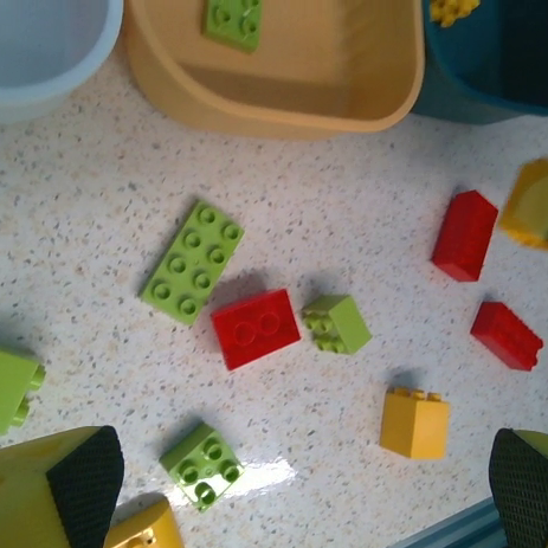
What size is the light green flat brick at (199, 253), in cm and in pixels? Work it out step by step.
Physical size ≈ 6.4 cm
Opposite edges: (164, 312), (224, 214)
Size in the image = √((224 - 164)² + (312 - 214)²) = 115 px
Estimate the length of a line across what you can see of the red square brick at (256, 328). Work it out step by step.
Physical size ≈ 3.3 cm
Opposite edges: (246, 299), (265, 355)
Size in the image = √((265 - 246)² + (355 - 299)²) = 59 px
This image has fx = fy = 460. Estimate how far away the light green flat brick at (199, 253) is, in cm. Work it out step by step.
Distance = focal length · physical size / size in the image = 460 · 6.4 / 115 = 25.6 cm
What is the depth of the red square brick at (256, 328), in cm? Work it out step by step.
Distance = focal length · physical size / size in the image = 460 · 3.3 / 59 = 25.7 cm
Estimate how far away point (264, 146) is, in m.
0.286
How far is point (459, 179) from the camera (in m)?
0.374
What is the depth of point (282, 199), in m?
0.291
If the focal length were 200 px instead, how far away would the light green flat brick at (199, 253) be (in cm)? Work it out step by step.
Distance = focal length · physical size / size in the image = 200 · 6.4 / 115 = 11.1 cm
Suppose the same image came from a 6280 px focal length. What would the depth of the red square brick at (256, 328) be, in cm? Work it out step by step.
Distance = focal length · physical size / size in the image = 6280 · 3.3 / 59 = 351.3 cm
